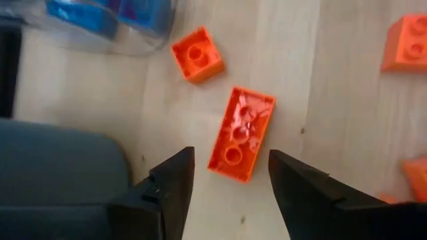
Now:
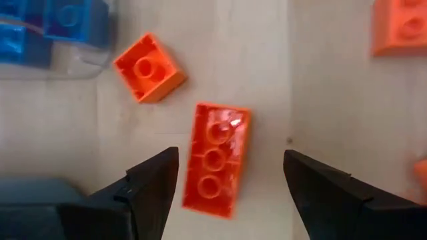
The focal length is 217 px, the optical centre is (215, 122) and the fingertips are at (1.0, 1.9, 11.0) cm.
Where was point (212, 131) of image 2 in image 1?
[242, 111]
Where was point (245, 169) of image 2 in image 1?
[263, 146]
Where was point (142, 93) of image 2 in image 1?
[188, 73]
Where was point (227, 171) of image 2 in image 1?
[249, 145]
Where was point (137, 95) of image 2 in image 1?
[184, 74]
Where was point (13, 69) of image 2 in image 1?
[86, 37]
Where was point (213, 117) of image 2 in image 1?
[245, 101]
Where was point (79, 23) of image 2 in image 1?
[148, 12]
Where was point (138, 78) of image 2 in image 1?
[187, 61]
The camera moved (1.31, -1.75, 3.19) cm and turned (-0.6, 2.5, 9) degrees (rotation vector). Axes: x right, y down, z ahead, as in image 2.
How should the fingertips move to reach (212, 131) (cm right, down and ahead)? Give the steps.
Same point in image 1: (242, 111)
Lens distortion: small
Corrected for the turn = (242, 111) rotated by (0.6, -2.5, -9) degrees = (230, 105)
Parallax in y = 105 − 131 = -26 px
Pixels from centre = 105 − 122 = -17 px
Depth = (focal length × move down − pixels from centre × move ahead) ÷ parallax = (217 × (-1.75) − (-17) × 3.19) ÷ (-26) = (-379.75 − (-54.23)) ÷ (-26) = -325.52 ÷ (-26) = 12.5 cm
Right of the camera = (x − centre x) × depth ÷ focal length = (212 − 215) × 12.5 ÷ 217 = -0.2 cm
Down from the camera = (y − centre y) × depth ÷ focal length = (131 − 122) × 12.5 ÷ 217 = 0.5 cm
From the fingertips = (right, down, depth) − fingertips = (-0.2, 0.5, 12.5) − (1.0, 1.9, 11.0) = (-1.2, -1.4, 1.5) cm
Is that point where the fingertips would close? no
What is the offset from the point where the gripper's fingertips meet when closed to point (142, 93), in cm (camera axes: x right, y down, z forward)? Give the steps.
Same point in image 1: (188, 73)
Lens distortion: small
Corrected for the turn = (188, 73) rotated by (0.6, -2.5, -9) degrees = (171, 76)
Parallax in x = 171 − 142 = 29 px
Pixels from centre = 171 − 215 = -44 px
Depth = (focal length × move right − pixels from centre × move ahead) ÷ parallax = (217 × 1.31 − (-44) × 3.19) ÷ 29 = (284.27 − (-140.36)) ÷ 29 = 424.63 ÷ 29 = 14.6 cm
Right of the camera = (x − centre x) × depth ÷ focal length = (142 − 215) × 14.6 ÷ 217 = -4.9 cm
Down from the camera = (y − centre y) × depth ÷ focal length = (93 − 122) × 14.6 ÷ 217 = -2.0 cm
From the fingertips = (right, down, depth) − fingertips = (-4.9, -2.0, 14.6) − (1.0, 1.9, 11.0) = (-5.9, -3.9, 3.6) cm
Is that point where the fingertips would close? no
